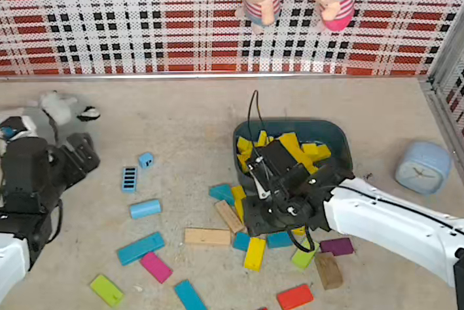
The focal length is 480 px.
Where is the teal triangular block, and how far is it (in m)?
(223, 191), 0.996 m
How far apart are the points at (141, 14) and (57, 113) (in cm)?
30.8
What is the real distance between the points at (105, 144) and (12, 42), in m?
0.360
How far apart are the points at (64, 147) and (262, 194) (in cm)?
33.6
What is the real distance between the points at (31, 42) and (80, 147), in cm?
53.8
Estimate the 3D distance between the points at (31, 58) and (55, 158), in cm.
56.1
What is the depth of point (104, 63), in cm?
126.9
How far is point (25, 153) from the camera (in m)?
0.645
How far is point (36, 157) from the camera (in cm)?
65.2
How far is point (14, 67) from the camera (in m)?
1.256
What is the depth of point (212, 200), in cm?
99.9
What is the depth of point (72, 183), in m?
0.784
